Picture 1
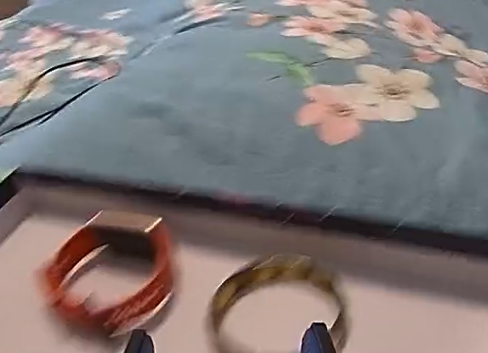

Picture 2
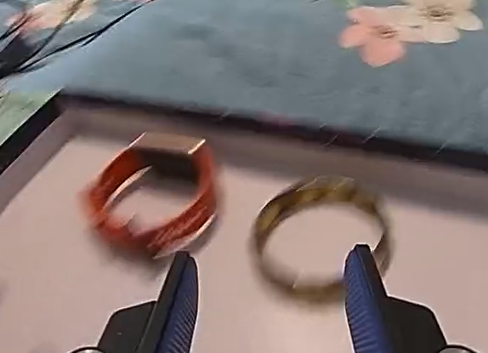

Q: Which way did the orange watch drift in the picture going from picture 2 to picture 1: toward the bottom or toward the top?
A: toward the bottom
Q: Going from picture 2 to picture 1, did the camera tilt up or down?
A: up
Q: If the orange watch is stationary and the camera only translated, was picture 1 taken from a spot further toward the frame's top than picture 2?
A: yes
